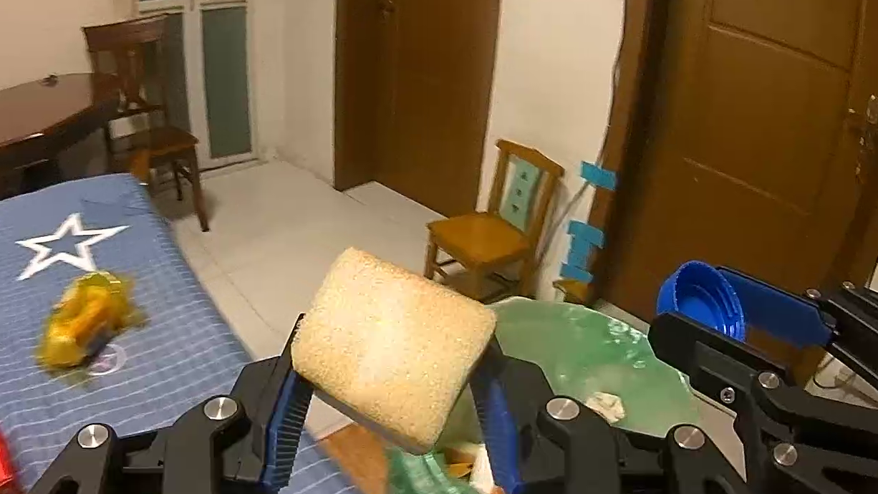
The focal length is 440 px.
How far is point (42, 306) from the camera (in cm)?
30.2
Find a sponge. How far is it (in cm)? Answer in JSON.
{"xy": [390, 343], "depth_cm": 8.2}
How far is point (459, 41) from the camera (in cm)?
157.7
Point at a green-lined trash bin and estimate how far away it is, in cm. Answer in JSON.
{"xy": [589, 352], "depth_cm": 35.6}
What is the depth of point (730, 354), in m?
0.090
